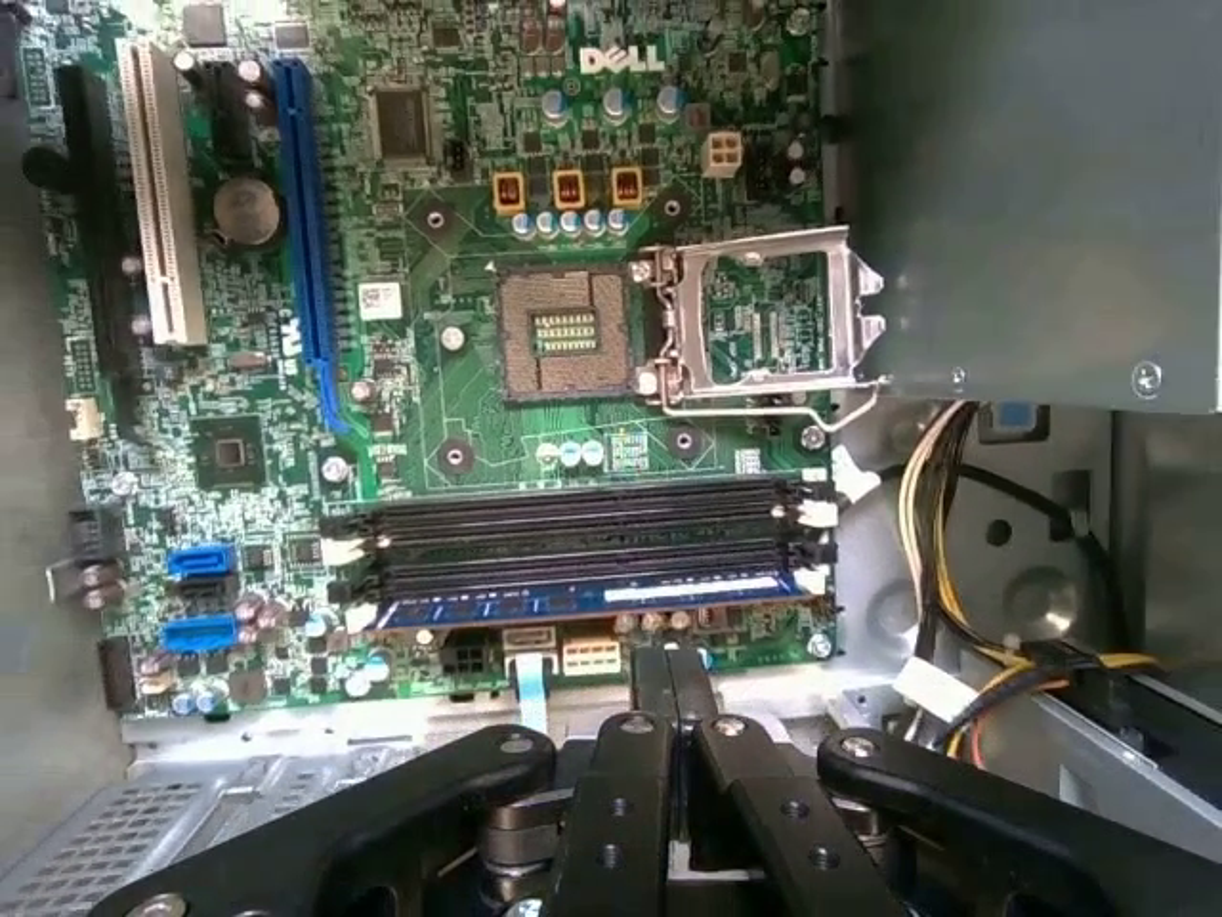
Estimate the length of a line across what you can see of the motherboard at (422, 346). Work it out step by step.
Actual size ≈ 25.3 cm
Edges: (64, 361), (880, 327)
Size in pixels = √((880 − 64)² + (361 − 327)²) = 817 px
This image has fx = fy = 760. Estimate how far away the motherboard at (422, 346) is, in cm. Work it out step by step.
Depth = focal length × actual size / size in pixels = 760 × 25.3 / 817 = 23.5 cm
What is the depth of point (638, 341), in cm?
24.5
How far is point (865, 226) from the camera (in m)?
0.233
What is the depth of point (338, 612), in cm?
25.1
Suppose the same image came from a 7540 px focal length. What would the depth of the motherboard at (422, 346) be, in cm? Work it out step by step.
Depth = focal length × actual size / size in pixels = 7540 × 25.3 / 817 = 233.5 cm
